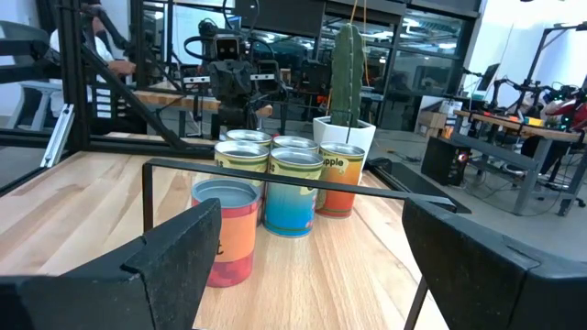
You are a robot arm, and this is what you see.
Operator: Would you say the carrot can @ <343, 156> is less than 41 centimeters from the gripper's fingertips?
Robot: Yep
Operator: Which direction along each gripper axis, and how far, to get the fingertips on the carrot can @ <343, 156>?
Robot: Right 6.3 centimeters / down 8.2 centimeters / forward 30.4 centimeters
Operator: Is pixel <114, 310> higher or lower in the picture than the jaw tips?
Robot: Lower
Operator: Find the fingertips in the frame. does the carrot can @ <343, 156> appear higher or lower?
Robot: Higher
